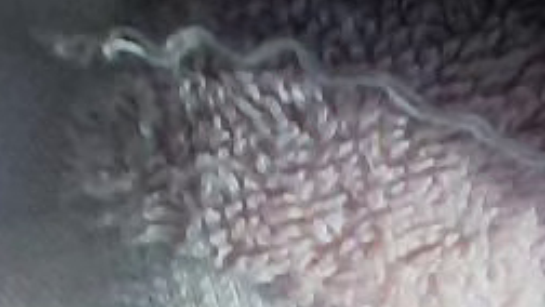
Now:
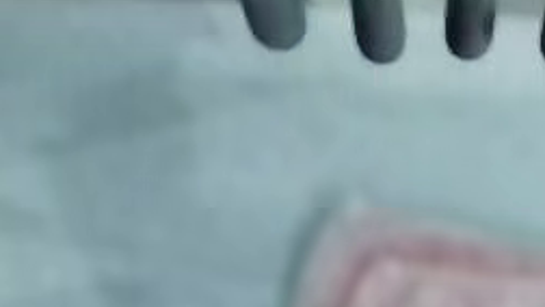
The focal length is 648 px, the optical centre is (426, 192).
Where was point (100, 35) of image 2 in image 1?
out of view
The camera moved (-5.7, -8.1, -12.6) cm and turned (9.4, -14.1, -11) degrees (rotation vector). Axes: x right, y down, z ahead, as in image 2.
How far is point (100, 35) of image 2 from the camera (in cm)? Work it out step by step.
Match in image 1: out of view, so can't triangulate
Depth ≈ 36.6 cm
